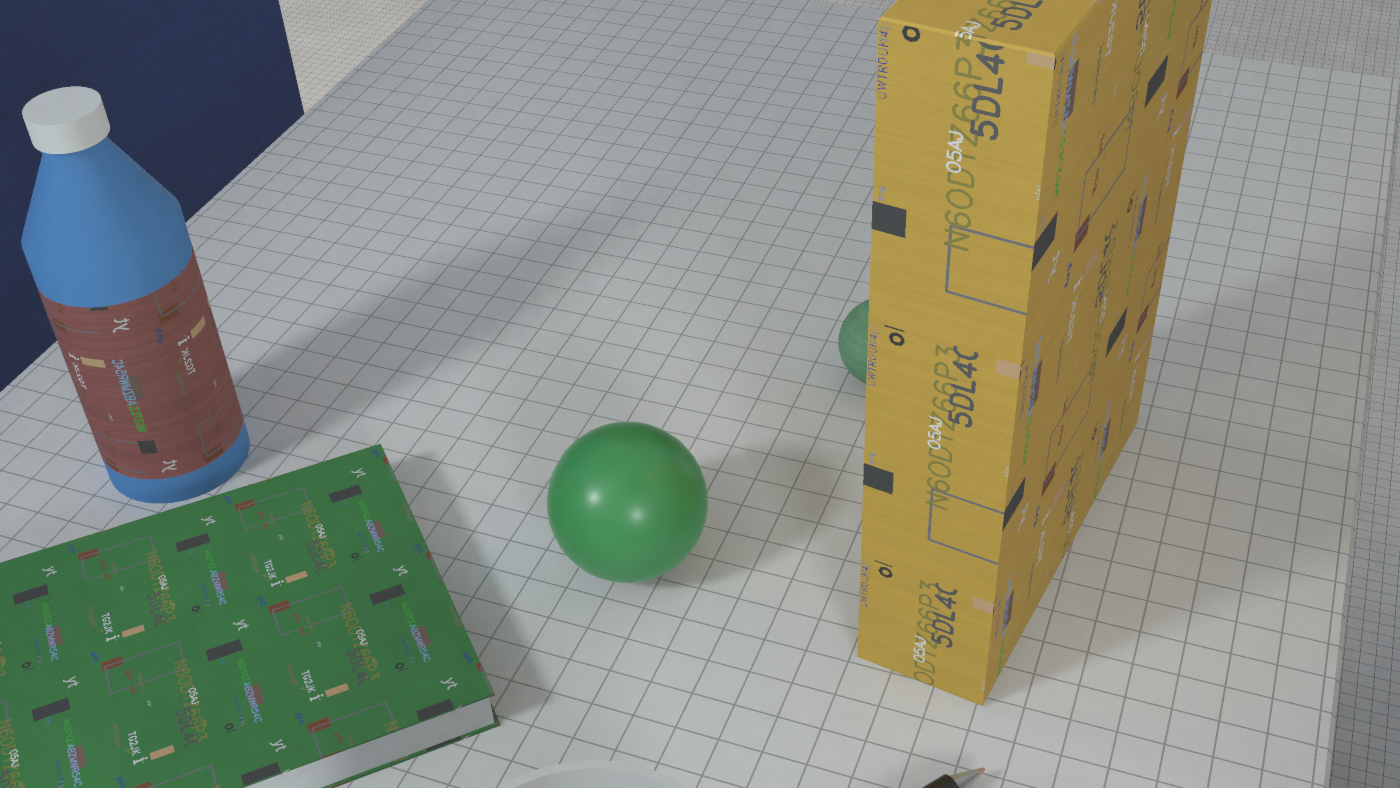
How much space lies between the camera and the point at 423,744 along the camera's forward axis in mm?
609

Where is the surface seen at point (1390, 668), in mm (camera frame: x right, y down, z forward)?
(637, 253, 1477)

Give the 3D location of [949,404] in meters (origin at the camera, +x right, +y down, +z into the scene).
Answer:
(0.083, 0.003, 0.533)

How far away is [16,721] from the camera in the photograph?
60.6 centimetres

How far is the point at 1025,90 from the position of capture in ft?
1.47

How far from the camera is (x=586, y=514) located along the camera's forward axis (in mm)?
634

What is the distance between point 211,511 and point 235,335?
153mm

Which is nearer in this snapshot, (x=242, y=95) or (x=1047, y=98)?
(x=1047, y=98)

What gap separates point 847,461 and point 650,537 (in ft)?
0.42

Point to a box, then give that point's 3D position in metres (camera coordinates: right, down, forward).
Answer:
(1008, 303), at (0.095, -0.028, 0.496)

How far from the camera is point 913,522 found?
57.5 cm

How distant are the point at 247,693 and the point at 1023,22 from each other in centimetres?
37.9

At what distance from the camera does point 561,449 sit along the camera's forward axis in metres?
0.74

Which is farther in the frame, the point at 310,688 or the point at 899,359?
the point at 310,688

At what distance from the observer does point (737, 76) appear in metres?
1.00

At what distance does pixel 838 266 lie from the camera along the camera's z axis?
0.84 m

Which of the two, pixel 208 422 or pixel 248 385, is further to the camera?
pixel 248 385

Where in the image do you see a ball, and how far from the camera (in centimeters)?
[627,502], 63.0 centimeters

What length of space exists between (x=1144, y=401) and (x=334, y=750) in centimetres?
39.9
